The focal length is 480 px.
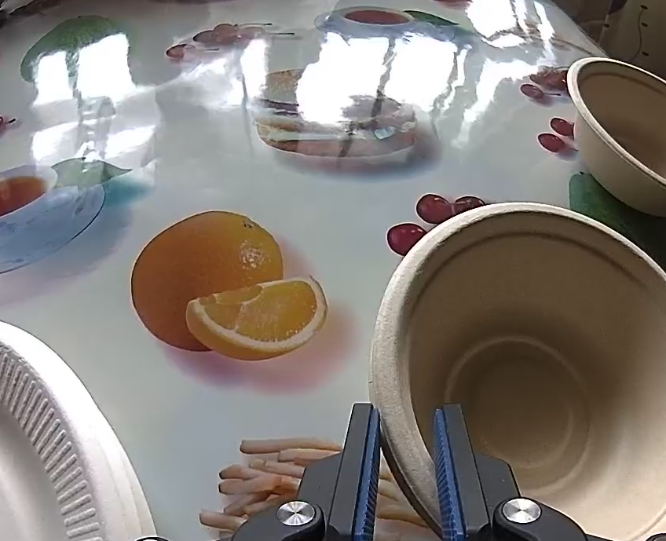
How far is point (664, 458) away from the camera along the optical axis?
0.133m

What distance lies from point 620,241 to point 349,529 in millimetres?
147

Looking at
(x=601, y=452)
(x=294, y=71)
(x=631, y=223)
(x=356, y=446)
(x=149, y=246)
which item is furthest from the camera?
(x=294, y=71)

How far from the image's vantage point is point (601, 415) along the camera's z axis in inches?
6.47

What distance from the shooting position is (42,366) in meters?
0.137

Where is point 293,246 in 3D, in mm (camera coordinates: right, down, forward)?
(-17, -11, 209)

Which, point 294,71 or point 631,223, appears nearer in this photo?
point 631,223

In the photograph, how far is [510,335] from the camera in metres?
0.176

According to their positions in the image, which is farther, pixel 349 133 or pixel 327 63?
pixel 327 63

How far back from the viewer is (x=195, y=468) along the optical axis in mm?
154

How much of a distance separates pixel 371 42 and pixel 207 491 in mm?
296

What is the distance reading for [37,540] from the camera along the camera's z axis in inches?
5.00

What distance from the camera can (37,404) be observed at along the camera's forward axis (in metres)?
0.130

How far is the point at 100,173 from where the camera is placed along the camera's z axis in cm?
21.9

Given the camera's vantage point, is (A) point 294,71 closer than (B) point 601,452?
No

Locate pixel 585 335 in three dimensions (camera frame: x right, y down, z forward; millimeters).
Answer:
(99, 25, 171)

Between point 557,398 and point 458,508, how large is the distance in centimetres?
11.5

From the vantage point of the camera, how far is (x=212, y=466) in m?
0.155

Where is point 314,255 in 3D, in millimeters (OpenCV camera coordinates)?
(-8, -6, 208)

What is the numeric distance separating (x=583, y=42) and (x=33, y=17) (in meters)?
0.482

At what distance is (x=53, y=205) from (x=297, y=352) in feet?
0.459

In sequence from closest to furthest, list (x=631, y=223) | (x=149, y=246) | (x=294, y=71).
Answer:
1. (x=149, y=246)
2. (x=631, y=223)
3. (x=294, y=71)

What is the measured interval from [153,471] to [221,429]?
0.098ft
